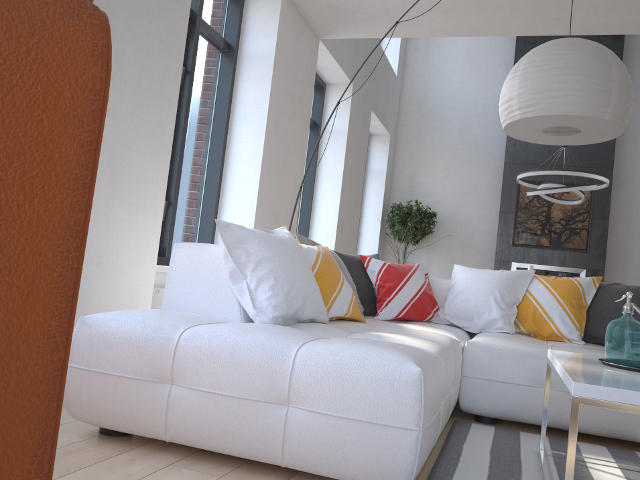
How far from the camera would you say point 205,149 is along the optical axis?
492 centimetres

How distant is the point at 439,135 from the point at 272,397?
828cm

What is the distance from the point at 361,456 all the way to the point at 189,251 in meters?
1.23

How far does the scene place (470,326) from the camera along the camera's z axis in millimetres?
3586

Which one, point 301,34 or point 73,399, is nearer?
point 73,399

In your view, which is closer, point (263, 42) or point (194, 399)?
point (194, 399)

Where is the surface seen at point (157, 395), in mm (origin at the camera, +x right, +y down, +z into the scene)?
(-531, 508, 1950)

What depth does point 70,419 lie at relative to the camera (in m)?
2.25

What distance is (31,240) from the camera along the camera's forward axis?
0.35m

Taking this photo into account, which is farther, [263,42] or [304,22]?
[304,22]

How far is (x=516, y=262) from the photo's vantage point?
8684 millimetres

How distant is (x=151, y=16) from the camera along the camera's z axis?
334 centimetres

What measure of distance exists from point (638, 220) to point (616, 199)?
0.42 meters

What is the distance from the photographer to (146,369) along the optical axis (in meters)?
1.97

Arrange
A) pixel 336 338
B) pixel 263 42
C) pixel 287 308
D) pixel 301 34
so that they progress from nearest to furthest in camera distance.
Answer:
pixel 336 338 < pixel 287 308 < pixel 263 42 < pixel 301 34

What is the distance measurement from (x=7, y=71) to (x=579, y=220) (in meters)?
9.01

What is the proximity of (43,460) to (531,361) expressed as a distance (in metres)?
2.81

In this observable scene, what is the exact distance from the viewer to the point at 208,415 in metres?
1.89

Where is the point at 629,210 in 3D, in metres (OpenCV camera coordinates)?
(4.50, -0.43, 8.58)

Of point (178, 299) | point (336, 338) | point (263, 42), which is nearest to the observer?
point (336, 338)

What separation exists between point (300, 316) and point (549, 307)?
66.6 inches

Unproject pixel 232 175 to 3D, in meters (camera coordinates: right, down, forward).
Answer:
(-0.72, -0.54, 4.95)

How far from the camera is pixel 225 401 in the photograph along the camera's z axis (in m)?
1.87
